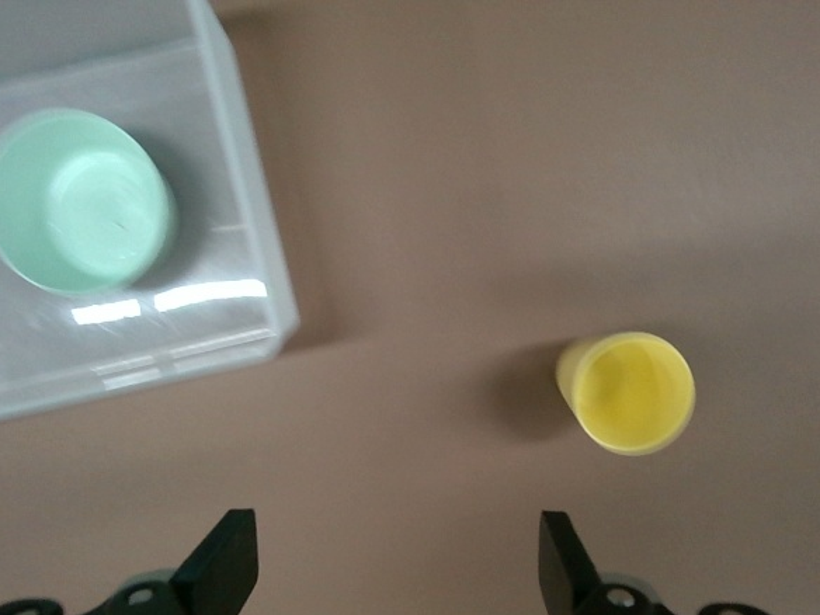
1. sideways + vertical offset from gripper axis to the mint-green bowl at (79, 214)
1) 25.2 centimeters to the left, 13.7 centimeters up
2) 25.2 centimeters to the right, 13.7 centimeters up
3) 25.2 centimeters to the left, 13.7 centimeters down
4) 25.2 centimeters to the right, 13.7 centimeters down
1
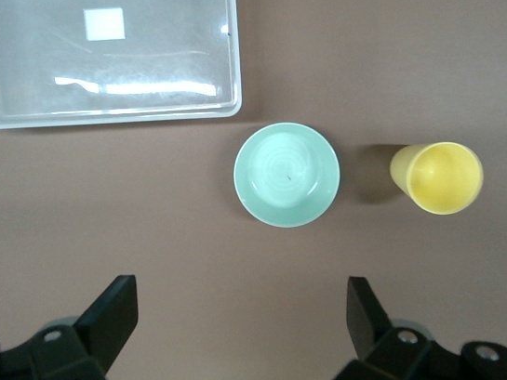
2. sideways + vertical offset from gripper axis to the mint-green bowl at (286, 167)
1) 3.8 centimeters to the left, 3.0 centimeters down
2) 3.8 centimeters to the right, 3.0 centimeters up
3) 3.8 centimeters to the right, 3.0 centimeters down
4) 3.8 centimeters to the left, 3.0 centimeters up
2
